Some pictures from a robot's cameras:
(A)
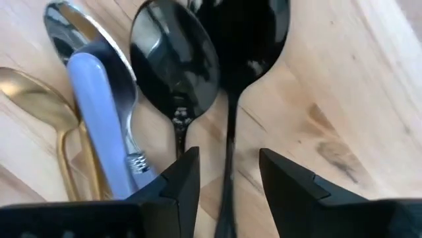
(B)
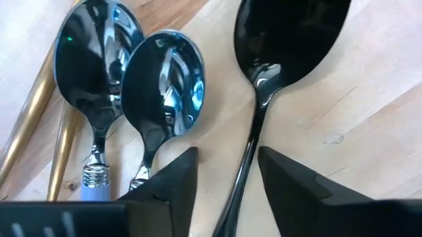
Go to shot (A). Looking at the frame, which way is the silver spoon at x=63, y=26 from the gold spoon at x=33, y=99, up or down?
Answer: up
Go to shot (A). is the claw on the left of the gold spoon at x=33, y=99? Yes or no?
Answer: no
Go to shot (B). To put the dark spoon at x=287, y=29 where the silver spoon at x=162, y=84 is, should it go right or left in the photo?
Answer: left
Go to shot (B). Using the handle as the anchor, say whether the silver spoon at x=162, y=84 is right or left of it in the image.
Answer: left
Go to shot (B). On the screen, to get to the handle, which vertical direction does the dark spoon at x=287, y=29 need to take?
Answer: down
